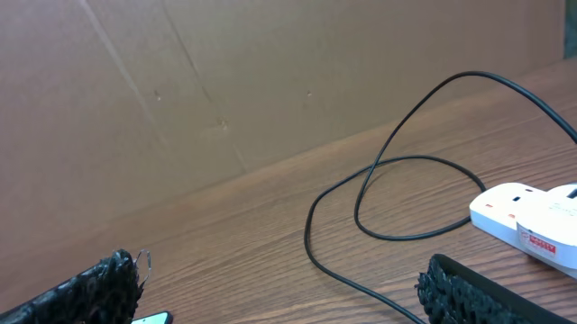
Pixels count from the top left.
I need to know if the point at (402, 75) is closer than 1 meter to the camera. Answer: Yes.
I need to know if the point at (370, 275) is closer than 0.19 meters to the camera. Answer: No.
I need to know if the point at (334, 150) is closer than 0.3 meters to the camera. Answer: No.
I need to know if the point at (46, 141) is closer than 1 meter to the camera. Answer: Yes.
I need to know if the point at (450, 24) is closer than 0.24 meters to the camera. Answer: No.
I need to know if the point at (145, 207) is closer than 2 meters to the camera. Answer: Yes.
